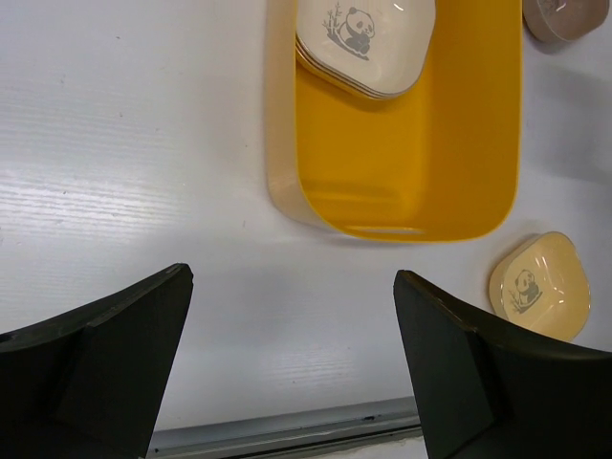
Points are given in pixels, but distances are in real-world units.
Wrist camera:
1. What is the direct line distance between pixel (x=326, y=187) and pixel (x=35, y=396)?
33 cm
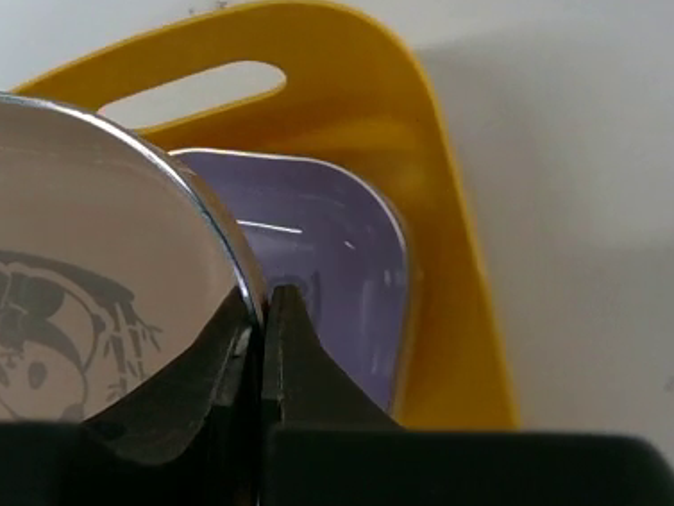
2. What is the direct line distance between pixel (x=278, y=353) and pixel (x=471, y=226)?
10 cm
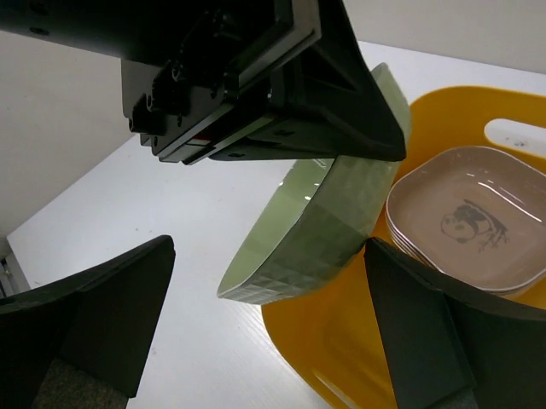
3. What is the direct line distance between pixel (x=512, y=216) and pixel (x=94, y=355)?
36 cm
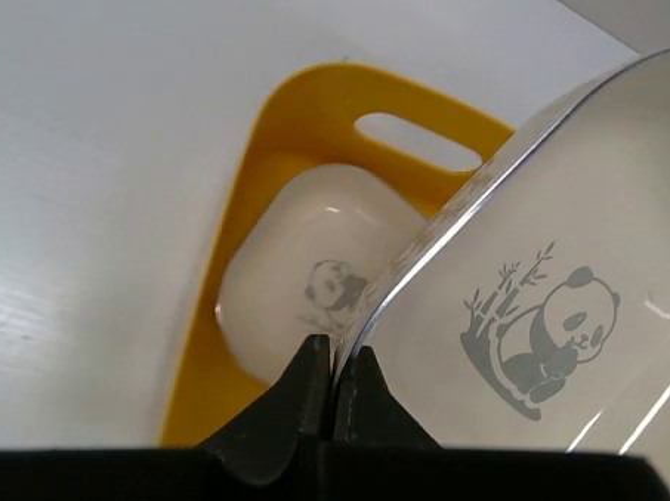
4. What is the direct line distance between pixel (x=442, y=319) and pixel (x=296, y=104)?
17 cm
